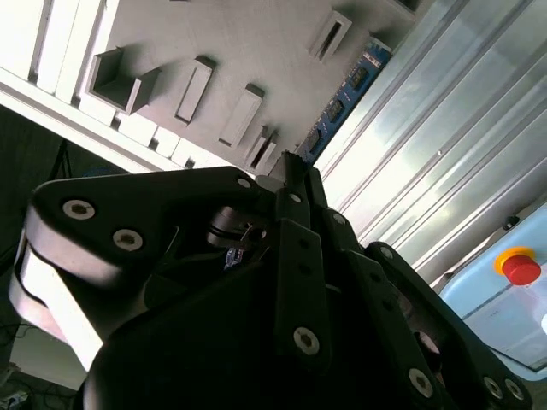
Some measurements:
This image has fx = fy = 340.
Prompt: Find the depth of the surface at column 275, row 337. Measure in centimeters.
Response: 6.5

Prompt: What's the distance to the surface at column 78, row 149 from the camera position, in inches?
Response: 47.2

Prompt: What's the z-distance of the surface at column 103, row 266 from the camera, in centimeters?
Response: 6.8

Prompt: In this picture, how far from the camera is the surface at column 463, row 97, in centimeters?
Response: 29.1

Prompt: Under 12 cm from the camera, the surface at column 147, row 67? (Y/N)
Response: N

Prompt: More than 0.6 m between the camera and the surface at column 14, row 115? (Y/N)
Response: Y

